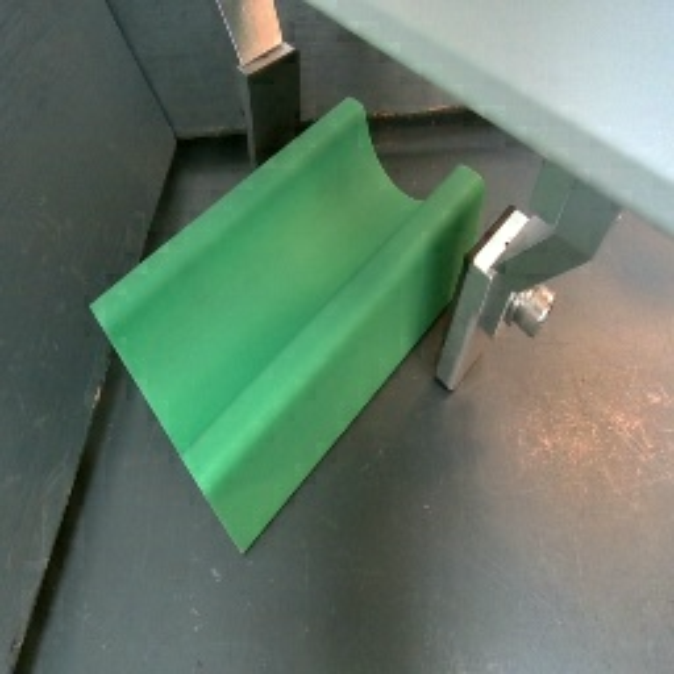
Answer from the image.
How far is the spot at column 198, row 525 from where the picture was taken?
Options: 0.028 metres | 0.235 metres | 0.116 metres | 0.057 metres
0.116 metres

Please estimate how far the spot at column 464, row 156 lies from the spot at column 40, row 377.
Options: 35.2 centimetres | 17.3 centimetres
17.3 centimetres

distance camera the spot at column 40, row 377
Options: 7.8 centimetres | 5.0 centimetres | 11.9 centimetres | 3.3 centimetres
11.9 centimetres

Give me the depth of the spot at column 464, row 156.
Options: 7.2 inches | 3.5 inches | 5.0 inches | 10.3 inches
7.2 inches

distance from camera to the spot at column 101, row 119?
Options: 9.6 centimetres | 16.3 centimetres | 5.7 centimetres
16.3 centimetres

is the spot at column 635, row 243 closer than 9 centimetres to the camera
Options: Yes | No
No

